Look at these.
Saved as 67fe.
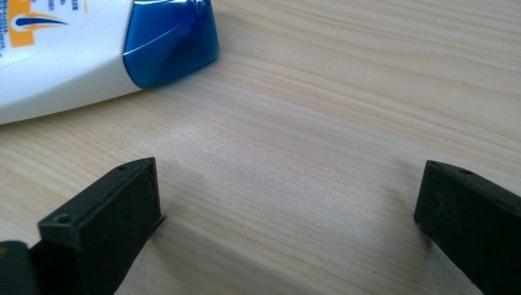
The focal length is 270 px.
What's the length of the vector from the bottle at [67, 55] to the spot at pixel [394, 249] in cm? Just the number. 13.2
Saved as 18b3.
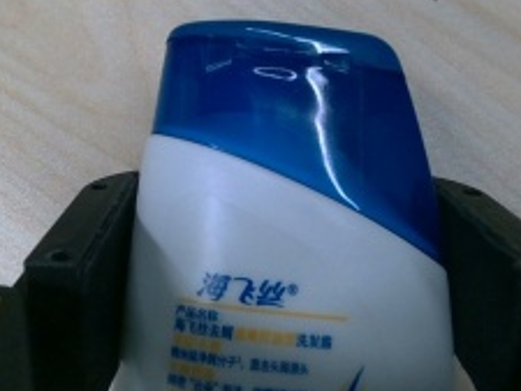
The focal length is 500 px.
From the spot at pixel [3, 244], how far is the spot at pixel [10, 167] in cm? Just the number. 1.7
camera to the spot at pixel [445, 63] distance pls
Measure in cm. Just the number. 11.5
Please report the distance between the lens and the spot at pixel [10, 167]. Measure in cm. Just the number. 10.9
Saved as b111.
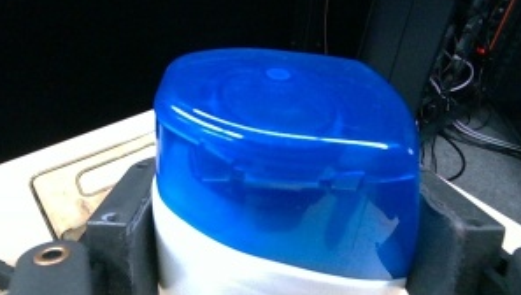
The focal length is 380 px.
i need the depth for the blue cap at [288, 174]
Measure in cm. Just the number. 6.0
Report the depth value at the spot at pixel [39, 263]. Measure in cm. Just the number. 6.0
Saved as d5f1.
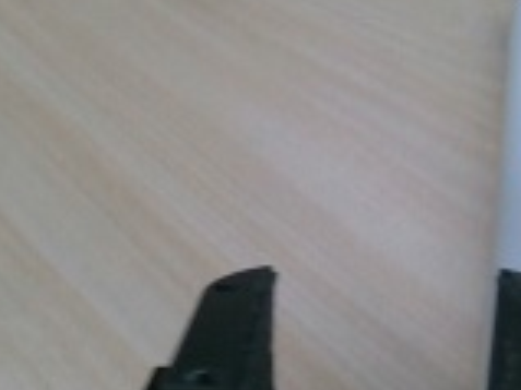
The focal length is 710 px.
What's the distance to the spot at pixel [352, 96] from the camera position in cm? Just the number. 19.9
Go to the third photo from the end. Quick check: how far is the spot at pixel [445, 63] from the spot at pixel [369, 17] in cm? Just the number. 2.0
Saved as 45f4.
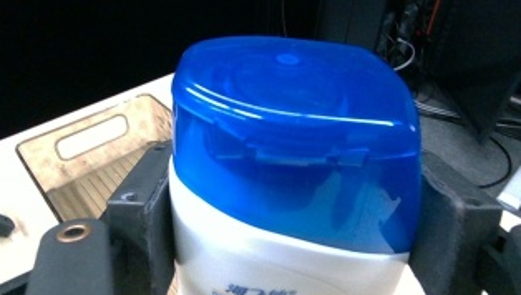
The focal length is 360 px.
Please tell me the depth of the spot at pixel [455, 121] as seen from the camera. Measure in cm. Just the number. 165.3
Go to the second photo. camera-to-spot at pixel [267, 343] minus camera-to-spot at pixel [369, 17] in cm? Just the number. -4.6
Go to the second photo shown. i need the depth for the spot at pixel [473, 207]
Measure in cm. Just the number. 8.2
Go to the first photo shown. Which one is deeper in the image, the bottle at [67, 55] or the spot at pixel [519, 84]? spot at pixel [519, 84]
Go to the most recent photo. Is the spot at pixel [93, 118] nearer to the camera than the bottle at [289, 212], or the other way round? bottle at [289, 212]
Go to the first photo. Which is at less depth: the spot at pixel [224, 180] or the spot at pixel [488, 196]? spot at pixel [488, 196]
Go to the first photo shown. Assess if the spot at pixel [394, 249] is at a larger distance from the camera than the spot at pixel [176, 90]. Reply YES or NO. NO
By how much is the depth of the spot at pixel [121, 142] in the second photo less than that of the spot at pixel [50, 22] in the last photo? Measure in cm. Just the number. 76.7
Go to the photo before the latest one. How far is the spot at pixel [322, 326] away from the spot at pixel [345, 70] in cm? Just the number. 7.8
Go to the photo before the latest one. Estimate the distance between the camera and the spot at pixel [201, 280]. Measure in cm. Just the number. 17.8
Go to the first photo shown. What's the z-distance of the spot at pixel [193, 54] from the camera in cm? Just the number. 11.2
